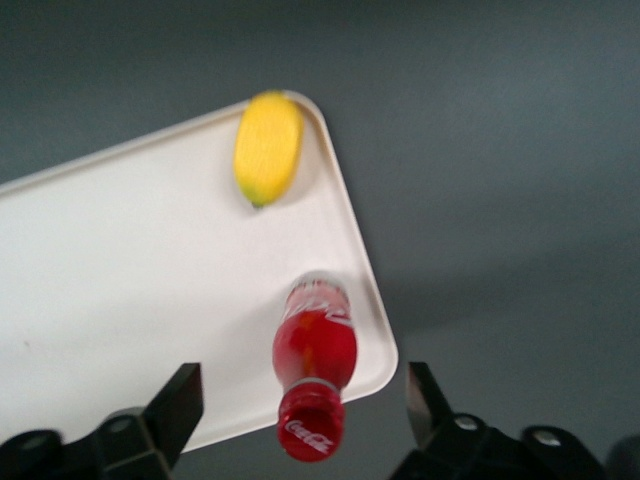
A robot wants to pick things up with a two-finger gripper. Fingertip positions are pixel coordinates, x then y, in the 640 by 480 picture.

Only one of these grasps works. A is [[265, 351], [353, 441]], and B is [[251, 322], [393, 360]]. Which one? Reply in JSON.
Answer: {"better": "A", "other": "slips"}

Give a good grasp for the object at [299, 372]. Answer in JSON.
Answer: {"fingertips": [[260, 375], [360, 373]]}

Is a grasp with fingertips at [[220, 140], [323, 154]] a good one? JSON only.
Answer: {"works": true}

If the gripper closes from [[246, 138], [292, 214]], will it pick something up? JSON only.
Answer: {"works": false, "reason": "finger_hits_object"}

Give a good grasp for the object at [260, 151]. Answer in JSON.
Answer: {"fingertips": [[227, 146], [314, 162]]}

